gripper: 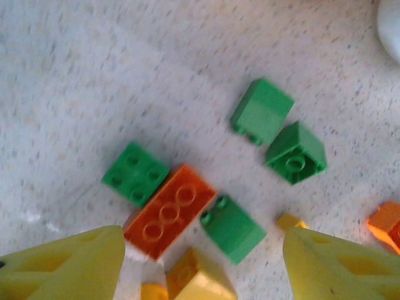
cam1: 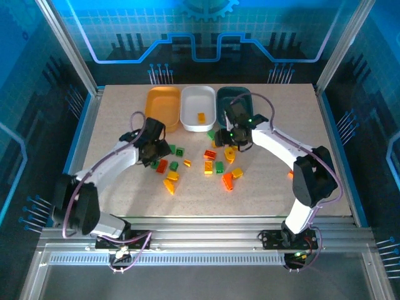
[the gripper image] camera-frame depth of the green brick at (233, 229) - 7 inches
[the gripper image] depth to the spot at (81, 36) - 6 inches
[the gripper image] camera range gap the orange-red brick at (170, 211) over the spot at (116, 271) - 3 inches
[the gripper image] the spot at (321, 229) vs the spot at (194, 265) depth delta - 2 inches
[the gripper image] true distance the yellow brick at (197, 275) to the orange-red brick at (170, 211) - 2 inches
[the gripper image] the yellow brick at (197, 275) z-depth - 6 inches
